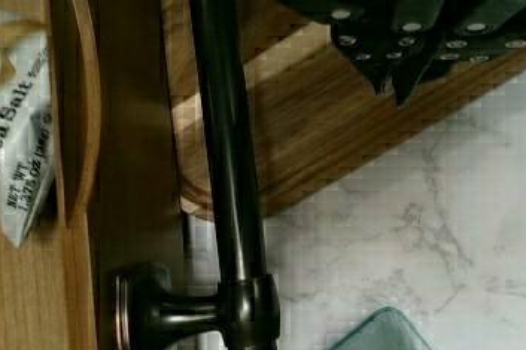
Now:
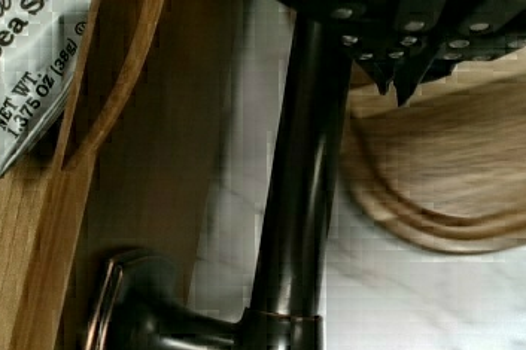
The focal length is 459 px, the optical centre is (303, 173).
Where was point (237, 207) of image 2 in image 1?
hidden
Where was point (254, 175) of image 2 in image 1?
hidden
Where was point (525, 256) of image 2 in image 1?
[307, 208]
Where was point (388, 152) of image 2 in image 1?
[188, 161]
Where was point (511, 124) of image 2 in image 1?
[270, 115]
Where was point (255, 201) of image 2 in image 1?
hidden
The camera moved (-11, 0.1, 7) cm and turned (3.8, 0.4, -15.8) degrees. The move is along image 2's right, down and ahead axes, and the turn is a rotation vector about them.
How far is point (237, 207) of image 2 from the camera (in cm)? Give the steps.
Match in image 1: hidden, so can't triangulate
Depth by eye ~ 23.0 cm
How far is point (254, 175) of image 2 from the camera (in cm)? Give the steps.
Match in image 1: hidden, so can't triangulate
Depth by eye ~ 23.2 cm
